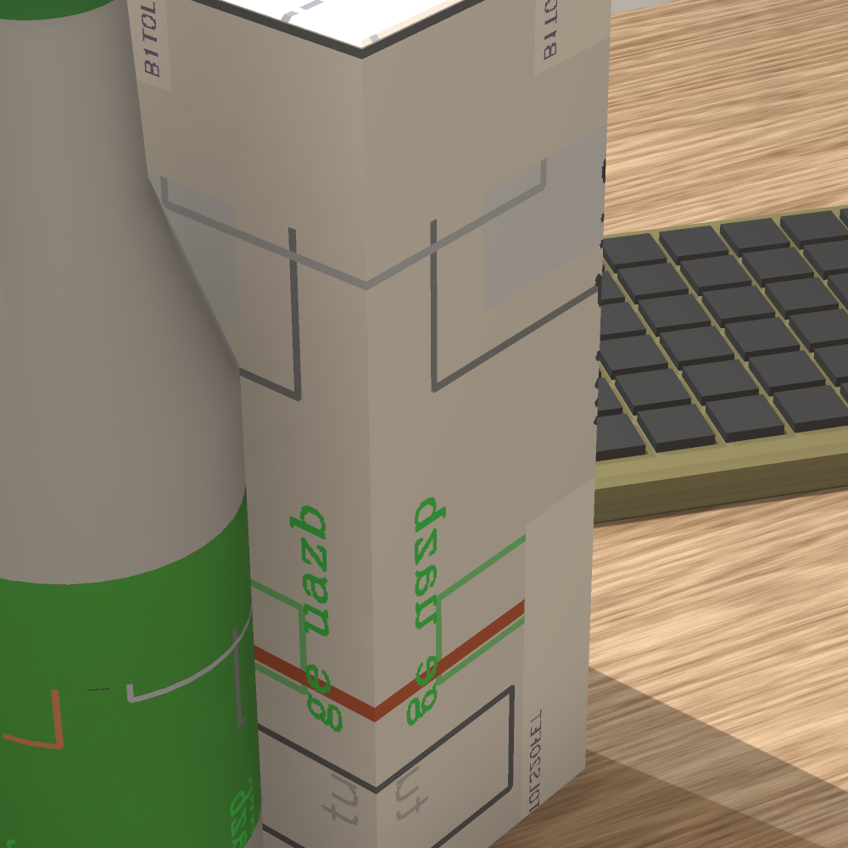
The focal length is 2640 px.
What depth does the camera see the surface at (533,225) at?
503 mm.
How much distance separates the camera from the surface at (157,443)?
451 mm.
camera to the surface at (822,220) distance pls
785 mm.
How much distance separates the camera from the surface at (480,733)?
553 mm.
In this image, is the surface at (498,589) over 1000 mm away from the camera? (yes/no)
No.
